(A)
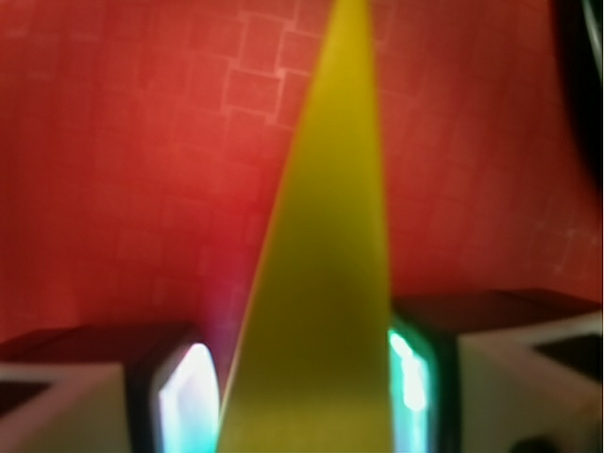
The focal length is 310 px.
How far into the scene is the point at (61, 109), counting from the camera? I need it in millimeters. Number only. 62
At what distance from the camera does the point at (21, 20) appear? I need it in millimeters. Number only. 57
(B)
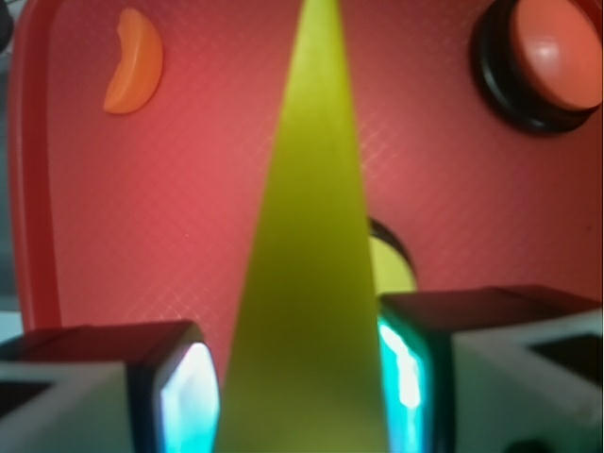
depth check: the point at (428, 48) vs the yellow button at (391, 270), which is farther point at (428, 48)
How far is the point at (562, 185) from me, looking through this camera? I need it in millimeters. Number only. 177
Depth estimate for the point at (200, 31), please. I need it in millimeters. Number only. 177
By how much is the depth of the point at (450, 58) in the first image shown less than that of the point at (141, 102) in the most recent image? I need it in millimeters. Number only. 118
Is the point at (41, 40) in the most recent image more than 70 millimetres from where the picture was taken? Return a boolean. true
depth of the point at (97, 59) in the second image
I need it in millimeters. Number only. 181
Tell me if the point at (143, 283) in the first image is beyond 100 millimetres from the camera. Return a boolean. false
